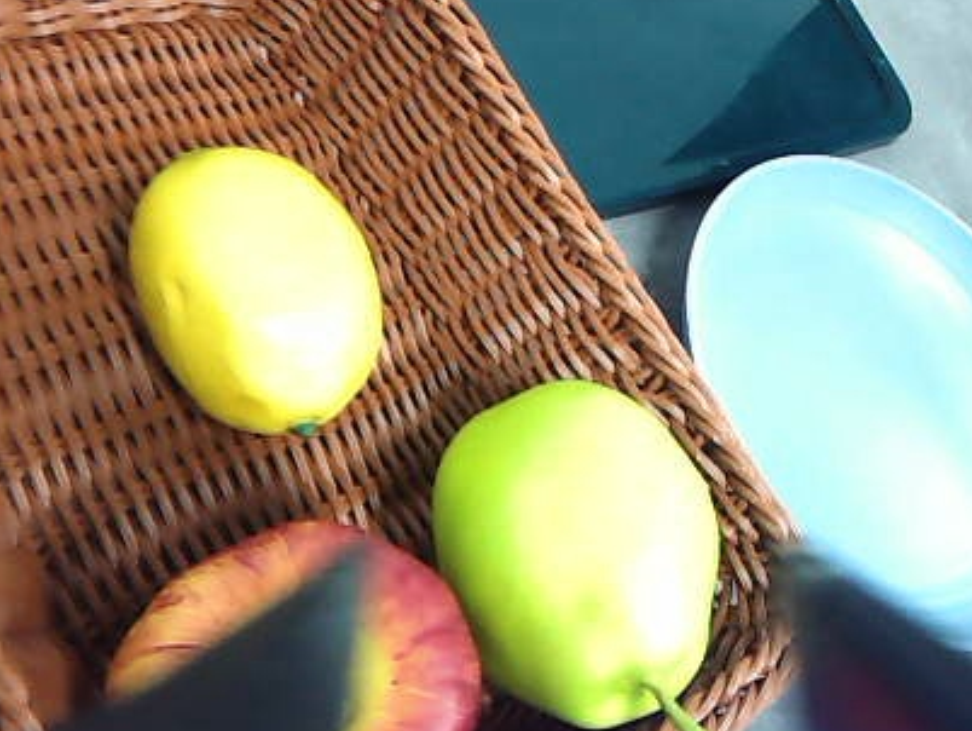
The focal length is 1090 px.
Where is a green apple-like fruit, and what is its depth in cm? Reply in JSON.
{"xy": [574, 545], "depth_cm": 24.8}
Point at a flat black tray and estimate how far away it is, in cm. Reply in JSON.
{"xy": [632, 10], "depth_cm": 46.2}
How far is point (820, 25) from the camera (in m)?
0.52
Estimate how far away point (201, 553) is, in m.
0.28
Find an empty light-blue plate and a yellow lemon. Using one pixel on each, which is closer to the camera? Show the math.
Empty light-blue plate: pixel (886, 390), depth ~ 44.0 cm
Yellow lemon: pixel (259, 286), depth ~ 25.6 cm
Comparison: 25.6 < 44.0
Closer to the camera: yellow lemon
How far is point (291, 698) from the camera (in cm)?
8.3
